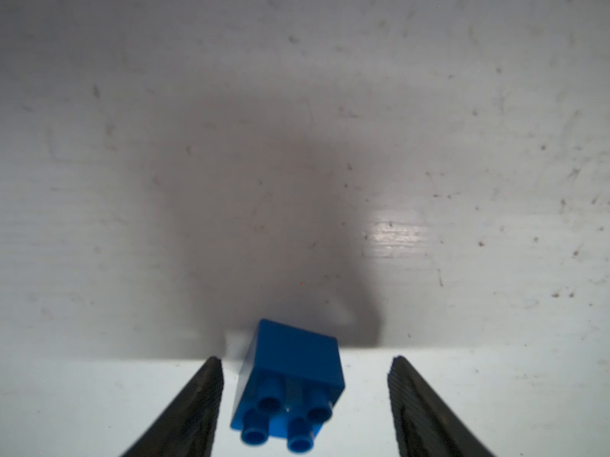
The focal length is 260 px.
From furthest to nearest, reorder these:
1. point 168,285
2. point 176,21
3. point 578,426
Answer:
point 578,426
point 168,285
point 176,21

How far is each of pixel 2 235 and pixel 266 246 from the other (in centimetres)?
8.0

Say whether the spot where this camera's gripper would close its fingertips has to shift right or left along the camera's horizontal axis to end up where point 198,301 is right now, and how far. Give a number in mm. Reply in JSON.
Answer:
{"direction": "left", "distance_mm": 38}

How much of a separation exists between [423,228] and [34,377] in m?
0.157

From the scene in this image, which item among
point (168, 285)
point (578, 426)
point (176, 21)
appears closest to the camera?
point (176, 21)

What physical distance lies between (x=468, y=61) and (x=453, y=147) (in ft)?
0.067

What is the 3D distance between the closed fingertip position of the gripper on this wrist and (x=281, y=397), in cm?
1.8

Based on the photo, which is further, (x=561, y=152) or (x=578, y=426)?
(x=578, y=426)

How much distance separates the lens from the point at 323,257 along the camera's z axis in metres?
0.088

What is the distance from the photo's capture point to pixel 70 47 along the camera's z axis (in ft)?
0.198

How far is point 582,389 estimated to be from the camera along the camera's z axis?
12.4 cm

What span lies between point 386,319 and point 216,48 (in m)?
0.099

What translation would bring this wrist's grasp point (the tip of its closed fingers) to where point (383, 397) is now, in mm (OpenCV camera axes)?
(36, 24, 23)

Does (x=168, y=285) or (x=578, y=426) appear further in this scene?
(x=578, y=426)

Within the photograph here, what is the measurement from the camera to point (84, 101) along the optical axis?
0.065 meters

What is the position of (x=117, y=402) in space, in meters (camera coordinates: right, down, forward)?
(-0.080, 0.070, 0.111)

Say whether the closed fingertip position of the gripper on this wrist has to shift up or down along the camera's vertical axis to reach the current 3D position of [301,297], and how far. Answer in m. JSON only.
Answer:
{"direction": "up", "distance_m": 0.025}

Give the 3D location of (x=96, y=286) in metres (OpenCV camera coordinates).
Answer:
(-0.071, 0.018, 0.087)

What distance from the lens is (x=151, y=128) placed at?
0.224 ft

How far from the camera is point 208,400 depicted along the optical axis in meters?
0.083

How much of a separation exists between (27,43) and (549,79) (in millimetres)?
132

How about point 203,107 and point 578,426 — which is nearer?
point 203,107

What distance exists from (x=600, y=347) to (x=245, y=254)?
15.6cm

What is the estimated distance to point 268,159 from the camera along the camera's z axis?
7.3 cm

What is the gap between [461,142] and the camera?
2.92 inches

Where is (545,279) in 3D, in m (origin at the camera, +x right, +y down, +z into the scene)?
(0.089, 0.018, 0.096)

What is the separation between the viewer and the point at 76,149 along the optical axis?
6.9cm
